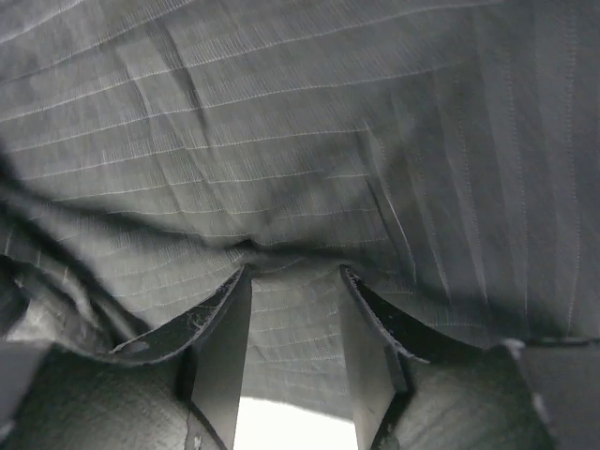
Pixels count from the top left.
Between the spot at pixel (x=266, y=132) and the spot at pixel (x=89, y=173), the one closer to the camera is the spot at pixel (x=266, y=132).
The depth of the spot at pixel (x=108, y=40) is 134 millimetres.
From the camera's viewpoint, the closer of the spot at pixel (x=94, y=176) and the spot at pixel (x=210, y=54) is the spot at pixel (x=210, y=54).
